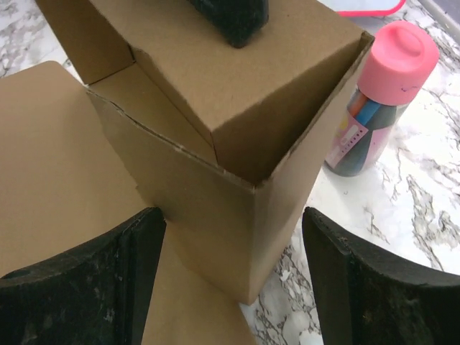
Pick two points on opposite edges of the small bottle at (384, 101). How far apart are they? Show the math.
Actual span ≈ 12.8 cm
Endpoints: (354, 176), (415, 25)
Span in pixels = √((415 - 354)² + (176 - 25)²) = 163 px
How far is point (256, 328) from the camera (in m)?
0.216
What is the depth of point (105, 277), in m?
0.087
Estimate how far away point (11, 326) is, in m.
0.054
